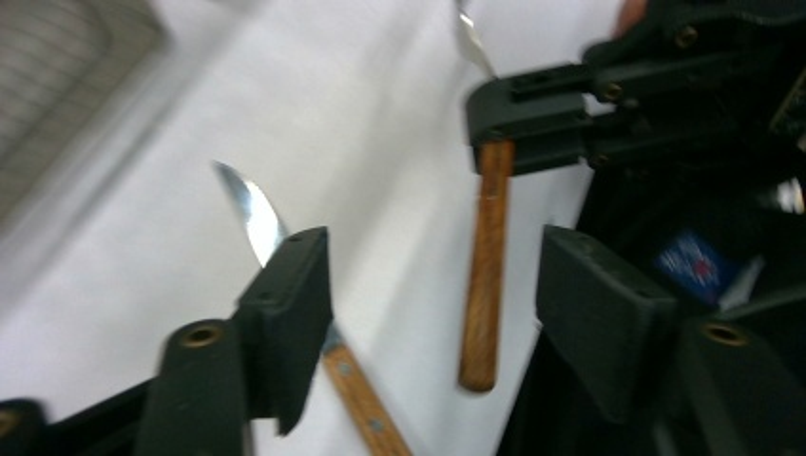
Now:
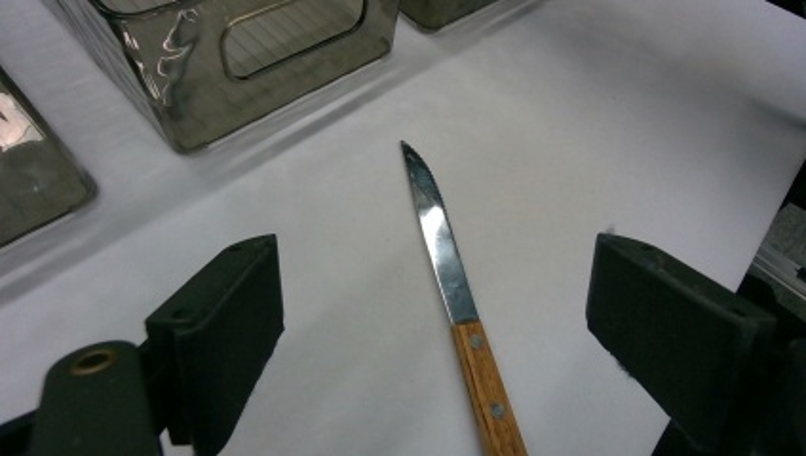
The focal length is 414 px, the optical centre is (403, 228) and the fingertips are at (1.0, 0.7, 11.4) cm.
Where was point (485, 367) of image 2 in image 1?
[358, 391]
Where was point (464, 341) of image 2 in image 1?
[334, 372]
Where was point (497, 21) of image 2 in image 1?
out of view
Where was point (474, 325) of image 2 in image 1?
[340, 354]
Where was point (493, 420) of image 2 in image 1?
[373, 435]
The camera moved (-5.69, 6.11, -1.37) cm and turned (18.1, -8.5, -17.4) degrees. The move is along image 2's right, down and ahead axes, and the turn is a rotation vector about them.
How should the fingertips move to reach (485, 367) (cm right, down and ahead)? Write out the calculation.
Same point in image 1: (358, 391)
Lens distortion: small
With the camera's turn undone = (358, 391) rotated by (-18.1, 8.5, 17.4) degrees = (339, 547)
Shift in y = 547 − 367 = 180 px
Pixels from centre = 547 − 228 = 319 px
Depth = (focal length × move down − pixels from centre × move ahead) / shift = (414 × 6.11 − 319 × (-1.37)) / 180 = (2529.54 − (-437.03)) / 180 = 2966.57 / 180 = 16.5 cm
Right of the camera = (x − centre x) × depth / focal length = (485 − 403) × 16.5 / 414 = 3.3 cm
Down from the camera = (y − centre y) × depth / focal length = (367 − 228) × 16.5 / 414 = 5.5 cm
Offset = (right, down, depth) − fingertips = (3.3, 5.5, 16.5) − (1.0, 0.7, 11.4) = (2.3, 4.8, 5.1) cm
Between the fingers? no
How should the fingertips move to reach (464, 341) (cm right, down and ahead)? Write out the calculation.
Same point in image 1: (334, 372)
Lens distortion: small
With the camera's turn undone = (334, 372) rotated by (-18.1, 8.5, 17.4) degrees = (322, 511)
Shift in y = 511 − 341 = 170 px
Pixels from centre = 511 − 228 = 283 px
Depth = (focal length × move down − pixels from centre × move ahead) / shift = (414 × 6.11 − 283 × (-1.37)) / 170 = (2529.54 − (-387.71)) / 170 = 2917.25 / 170 = 17.2 cm
Right of the camera = (x − centre x) × depth / focal length = (464 − 403) × 17.2 / 414 = 2.5 cm
Down from the camera = (y − centre y) × depth / focal length = (341 − 228) × 17.2 / 414 = 4.7 cm
Offset = (right, down, depth) − fingertips = (2.5, 4.7, 17.2) − (1.0, 0.7, 11.4) = (1.5, 4.0, 5.8) cm
Between the fingers? no
